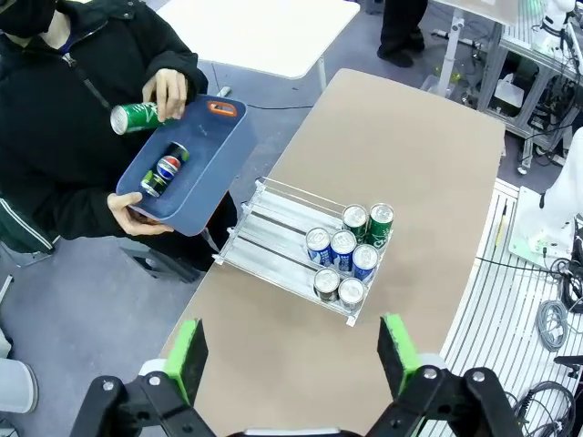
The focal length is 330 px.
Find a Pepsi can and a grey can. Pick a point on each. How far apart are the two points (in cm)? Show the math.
Pepsi can: at (316, 237), depth ≈ 66.3 cm
Grey can: at (326, 279), depth ≈ 64.0 cm
Difference in the image plane ≈ 8.6 cm
Depth difference = 66.3 − 64.0 = 2.3 cm
Total distance = √(difference in the image plane² + depth difference²) = √(8.6² + 2.3²) = 8.9 cm
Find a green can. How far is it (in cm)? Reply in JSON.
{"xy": [134, 117], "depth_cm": 53.5}
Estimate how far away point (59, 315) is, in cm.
178.5
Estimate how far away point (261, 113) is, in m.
2.237
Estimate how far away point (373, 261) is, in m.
0.625
